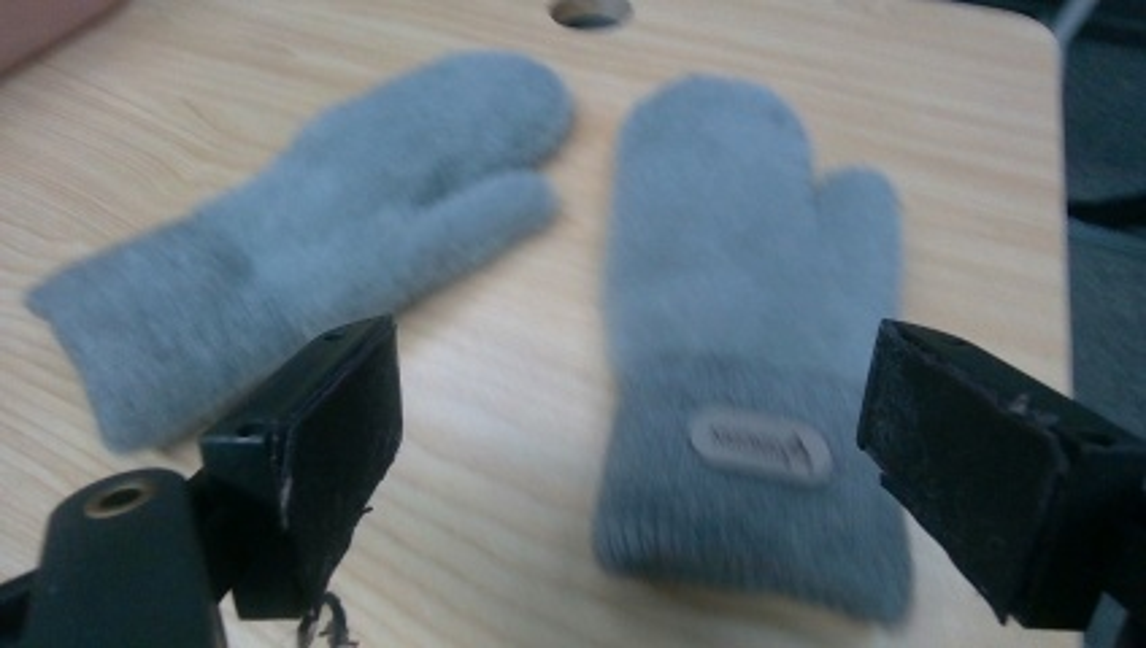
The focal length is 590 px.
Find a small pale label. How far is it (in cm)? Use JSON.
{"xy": [758, 444], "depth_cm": 15.8}
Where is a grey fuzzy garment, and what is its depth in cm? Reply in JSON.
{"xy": [398, 195], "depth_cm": 22.3}
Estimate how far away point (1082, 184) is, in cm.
112.8
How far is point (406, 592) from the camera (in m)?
0.169
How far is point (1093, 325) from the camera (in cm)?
95.6
